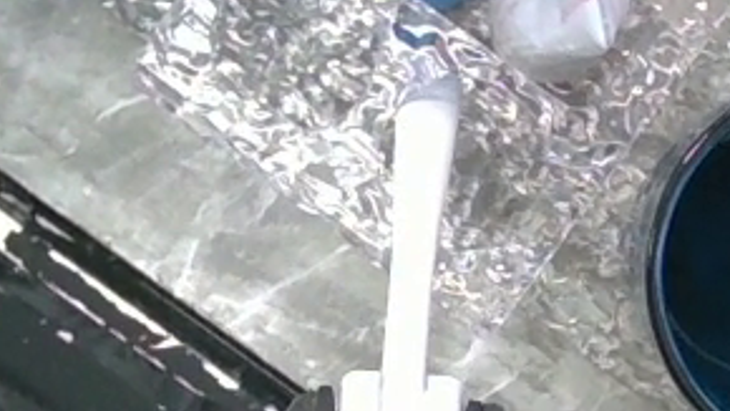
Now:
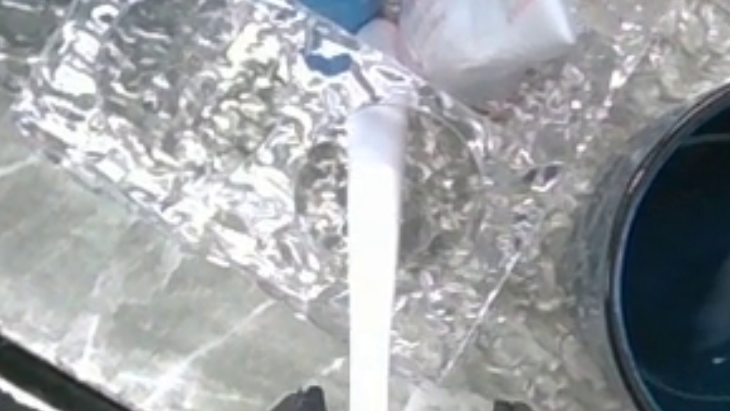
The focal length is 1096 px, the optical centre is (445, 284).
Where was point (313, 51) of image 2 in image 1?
[403, 26]
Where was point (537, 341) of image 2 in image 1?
[595, 303]
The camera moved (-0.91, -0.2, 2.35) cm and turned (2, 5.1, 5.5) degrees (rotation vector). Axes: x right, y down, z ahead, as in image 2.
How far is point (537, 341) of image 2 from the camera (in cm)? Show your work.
In image 1: (595, 303)
Lens distortion: small
Corrected for the turn = (595, 303) rotated by (-2, -5.1, -5.5) degrees = (500, 331)
Shift in x = 500 - 537 = -37 px
Pixels from centre = 500 - 445 = 55 px
Depth = (focal length * move right - pixels from centre * move ahead) / shift = (1096 * (-0.91) - 55 * 2.35) / (-37) = (-997.36 - 129.25) / (-37) = -1126.61 / (-37) = 30.4 cm
